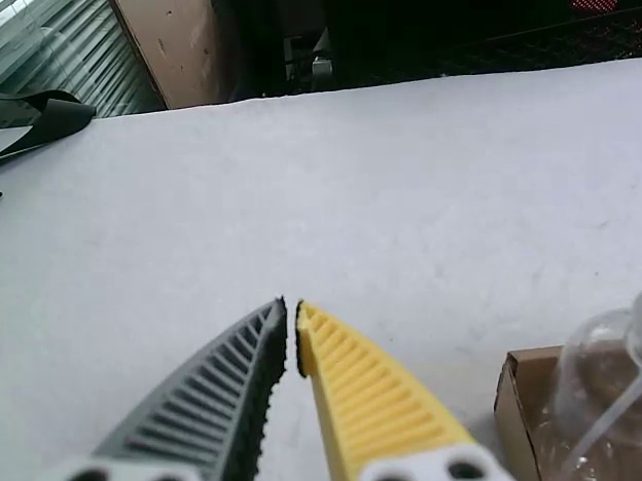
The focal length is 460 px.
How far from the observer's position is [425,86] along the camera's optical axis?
1.323 feet

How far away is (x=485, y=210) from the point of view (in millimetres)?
294

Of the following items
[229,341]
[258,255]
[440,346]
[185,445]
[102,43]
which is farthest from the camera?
[102,43]

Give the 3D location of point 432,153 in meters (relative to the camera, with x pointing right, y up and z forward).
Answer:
(0.082, 0.064, 0.342)

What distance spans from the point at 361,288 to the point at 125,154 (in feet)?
0.927

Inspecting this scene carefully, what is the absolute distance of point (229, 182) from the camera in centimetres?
37.1

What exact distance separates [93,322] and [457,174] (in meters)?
0.260

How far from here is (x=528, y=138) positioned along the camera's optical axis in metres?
0.330

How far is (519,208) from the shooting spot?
28.9 centimetres

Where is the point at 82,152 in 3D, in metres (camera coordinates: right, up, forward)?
(-0.231, 0.085, 0.452)

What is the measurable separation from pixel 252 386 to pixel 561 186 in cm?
26.2

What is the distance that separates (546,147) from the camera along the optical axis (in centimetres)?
32.0

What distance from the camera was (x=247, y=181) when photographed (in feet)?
1.205

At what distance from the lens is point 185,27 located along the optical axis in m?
1.162

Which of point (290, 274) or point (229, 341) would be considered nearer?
point (229, 341)

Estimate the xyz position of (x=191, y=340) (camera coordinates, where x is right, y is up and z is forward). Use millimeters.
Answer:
(-76, -59, 271)

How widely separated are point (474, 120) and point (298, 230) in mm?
163

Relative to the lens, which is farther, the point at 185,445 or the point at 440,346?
the point at 440,346

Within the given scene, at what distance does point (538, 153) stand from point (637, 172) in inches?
2.29

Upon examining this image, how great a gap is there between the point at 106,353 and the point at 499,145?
0.294m

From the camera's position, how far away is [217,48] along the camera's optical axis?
4.419 feet

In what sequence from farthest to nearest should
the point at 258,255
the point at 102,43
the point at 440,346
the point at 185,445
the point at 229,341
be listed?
1. the point at 102,43
2. the point at 258,255
3. the point at 440,346
4. the point at 229,341
5. the point at 185,445

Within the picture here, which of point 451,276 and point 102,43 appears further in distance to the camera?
point 102,43
